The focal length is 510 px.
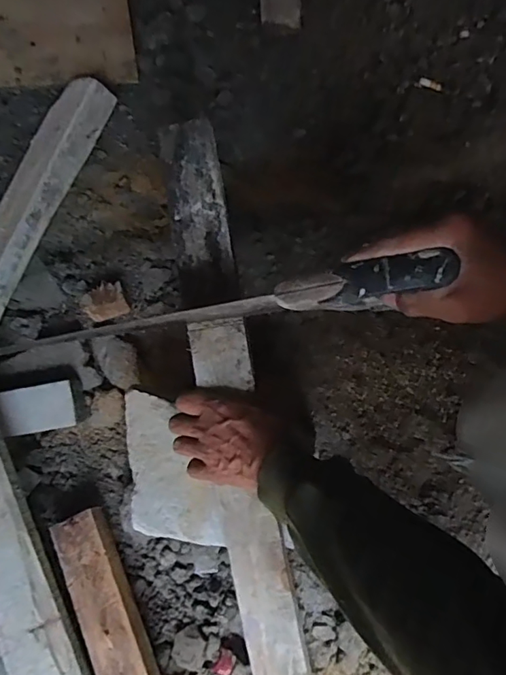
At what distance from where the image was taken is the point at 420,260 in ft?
1.169

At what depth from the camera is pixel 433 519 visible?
573 mm

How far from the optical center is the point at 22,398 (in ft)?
1.986

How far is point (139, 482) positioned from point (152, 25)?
626mm

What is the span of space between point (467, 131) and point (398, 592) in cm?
58.3

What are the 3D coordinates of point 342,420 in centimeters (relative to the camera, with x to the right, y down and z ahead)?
(10.6, 9.8, 59.8)

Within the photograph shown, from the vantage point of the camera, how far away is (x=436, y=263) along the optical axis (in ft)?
1.154

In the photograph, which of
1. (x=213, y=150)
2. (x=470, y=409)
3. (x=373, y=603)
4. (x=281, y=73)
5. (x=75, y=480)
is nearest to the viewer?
(x=373, y=603)

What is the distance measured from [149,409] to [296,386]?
0.177m

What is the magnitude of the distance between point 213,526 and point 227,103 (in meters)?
0.545

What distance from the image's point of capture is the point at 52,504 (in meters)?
0.606

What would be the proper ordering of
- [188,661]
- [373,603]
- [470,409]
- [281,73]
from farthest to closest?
[281,73] > [188,661] > [470,409] > [373,603]

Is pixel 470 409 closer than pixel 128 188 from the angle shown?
Yes

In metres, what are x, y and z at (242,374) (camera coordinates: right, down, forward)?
(-0.010, 0.036, 0.486)

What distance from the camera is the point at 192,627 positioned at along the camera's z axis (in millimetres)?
575

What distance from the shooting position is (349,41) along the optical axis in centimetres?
70.7

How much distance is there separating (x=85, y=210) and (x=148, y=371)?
0.229m

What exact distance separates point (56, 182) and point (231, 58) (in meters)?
0.305

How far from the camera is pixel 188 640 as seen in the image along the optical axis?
0.569m

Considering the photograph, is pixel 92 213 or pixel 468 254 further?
pixel 92 213

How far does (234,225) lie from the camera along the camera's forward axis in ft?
2.154

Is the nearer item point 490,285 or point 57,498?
point 490,285

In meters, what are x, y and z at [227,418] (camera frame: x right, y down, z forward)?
(-0.023, 0.072, 0.454)
